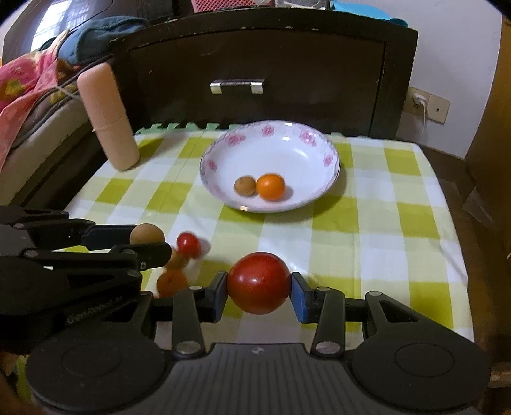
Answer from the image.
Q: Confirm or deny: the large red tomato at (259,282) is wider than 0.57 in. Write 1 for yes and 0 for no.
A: 1
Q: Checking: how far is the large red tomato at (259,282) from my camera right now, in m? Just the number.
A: 0.123
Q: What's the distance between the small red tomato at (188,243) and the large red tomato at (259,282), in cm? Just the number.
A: 14.2
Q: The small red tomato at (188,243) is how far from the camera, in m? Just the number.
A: 0.244
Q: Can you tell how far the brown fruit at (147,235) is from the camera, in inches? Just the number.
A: 6.6
